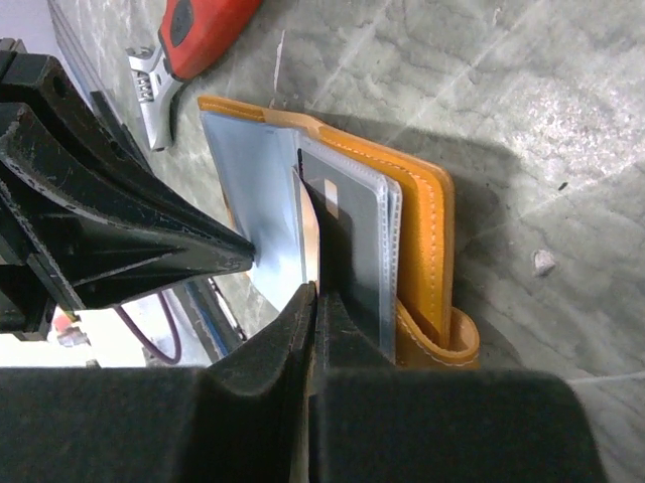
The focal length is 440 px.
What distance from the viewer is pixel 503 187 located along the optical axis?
0.326ft

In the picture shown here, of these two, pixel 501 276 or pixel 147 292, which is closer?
pixel 501 276

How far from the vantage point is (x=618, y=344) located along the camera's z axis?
8.8 centimetres

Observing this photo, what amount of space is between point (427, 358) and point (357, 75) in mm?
83

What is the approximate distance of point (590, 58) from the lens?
2.99 inches

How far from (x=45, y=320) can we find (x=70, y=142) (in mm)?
79

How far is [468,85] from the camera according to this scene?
0.10 m

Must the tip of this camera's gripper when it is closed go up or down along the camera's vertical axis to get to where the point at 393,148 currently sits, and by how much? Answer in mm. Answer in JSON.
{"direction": "up", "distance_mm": 45}

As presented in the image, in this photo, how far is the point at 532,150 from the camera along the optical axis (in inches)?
3.56

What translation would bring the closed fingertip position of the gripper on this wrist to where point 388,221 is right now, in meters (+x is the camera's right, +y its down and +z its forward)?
(0.018, -0.023, -0.038)

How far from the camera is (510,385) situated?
0.105 feet

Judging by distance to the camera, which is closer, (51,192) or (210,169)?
(51,192)

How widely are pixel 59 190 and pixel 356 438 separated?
15.5 centimetres

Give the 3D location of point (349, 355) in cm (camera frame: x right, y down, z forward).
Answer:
(0.5, 2.2, 8.5)

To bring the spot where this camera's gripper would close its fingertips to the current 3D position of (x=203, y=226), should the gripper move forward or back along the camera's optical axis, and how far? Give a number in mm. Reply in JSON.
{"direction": "forward", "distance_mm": 52}

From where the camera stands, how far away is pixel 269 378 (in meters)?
0.07

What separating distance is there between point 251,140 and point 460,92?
3.91 inches

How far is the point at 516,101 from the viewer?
90 millimetres

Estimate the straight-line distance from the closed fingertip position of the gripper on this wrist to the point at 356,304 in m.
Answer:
0.02

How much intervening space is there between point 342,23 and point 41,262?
143mm

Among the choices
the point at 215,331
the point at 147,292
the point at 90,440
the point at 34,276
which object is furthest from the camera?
the point at 215,331

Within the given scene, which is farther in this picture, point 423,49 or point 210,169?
point 210,169

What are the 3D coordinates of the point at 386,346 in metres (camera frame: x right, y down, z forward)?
(0.018, 0.030, 0.124)

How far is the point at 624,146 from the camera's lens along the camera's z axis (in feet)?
0.25

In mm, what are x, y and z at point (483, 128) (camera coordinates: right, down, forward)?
(37, -26, 99)

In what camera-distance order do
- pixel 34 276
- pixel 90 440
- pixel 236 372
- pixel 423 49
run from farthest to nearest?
1. pixel 34 276
2. pixel 423 49
3. pixel 236 372
4. pixel 90 440

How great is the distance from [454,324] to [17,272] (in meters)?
0.17
